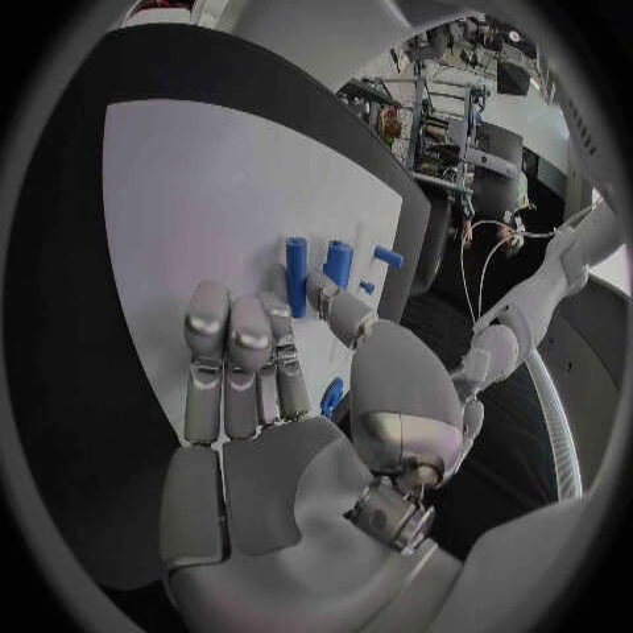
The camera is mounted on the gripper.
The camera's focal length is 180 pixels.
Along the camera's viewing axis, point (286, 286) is fifteen centimetres out.
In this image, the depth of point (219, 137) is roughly seven centimetres.
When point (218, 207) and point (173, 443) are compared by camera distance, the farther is point (173, 443).
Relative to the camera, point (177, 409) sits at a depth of eleven centimetres.
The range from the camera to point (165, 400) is ten centimetres.
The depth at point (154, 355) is eight centimetres.
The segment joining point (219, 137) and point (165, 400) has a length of fourteen centimetres.
